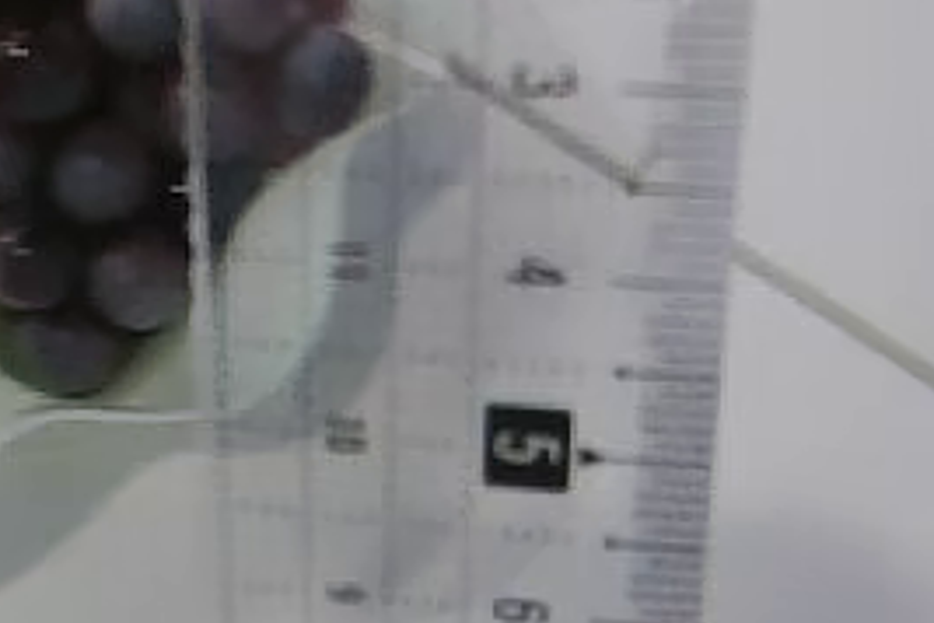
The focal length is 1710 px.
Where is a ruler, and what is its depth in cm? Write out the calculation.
Pixel: (463, 516)
Edge pixels: (219, 561), (701, 590)
Size in pixels = √((701 - 219)² + (590 - 561)²) = 483 px
Physical size ≈ 2.9 cm
Depth = focal length · physical size / size in pixels = 1710 · 2.9 / 483 = 10.3 cm
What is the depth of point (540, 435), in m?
0.099
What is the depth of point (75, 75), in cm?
27.9
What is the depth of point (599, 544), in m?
0.101
